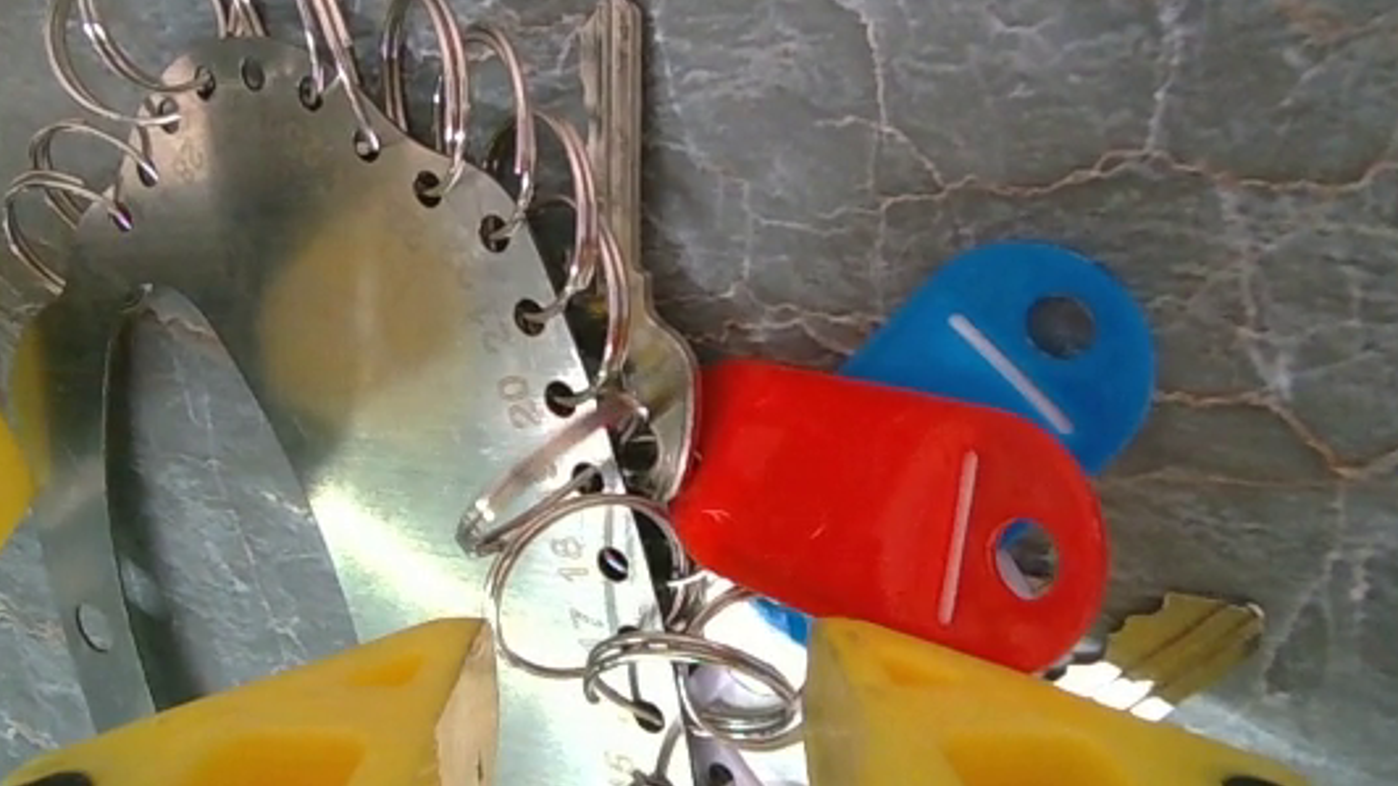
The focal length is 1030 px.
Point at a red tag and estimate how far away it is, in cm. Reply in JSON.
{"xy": [852, 498], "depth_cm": 9.5}
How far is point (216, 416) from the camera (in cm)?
15.3
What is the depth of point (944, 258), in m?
0.097
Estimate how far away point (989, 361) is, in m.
0.093
